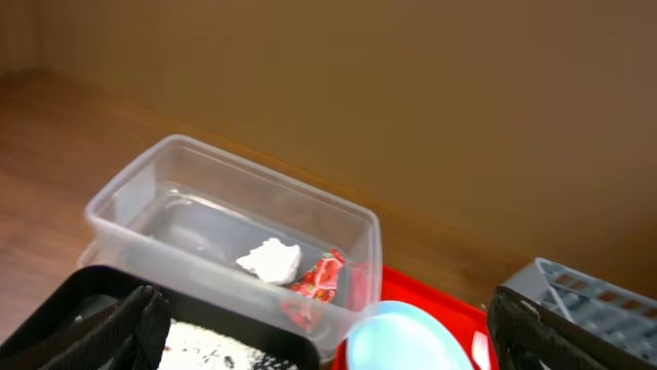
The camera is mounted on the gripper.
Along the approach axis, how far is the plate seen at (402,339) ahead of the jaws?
25 cm
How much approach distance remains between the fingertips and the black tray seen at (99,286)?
20 cm
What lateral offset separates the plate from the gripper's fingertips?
right 10 cm
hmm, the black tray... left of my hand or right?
left
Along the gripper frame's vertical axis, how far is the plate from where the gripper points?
down 32 cm
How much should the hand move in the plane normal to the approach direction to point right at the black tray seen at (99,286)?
left 25 cm, down 18 cm
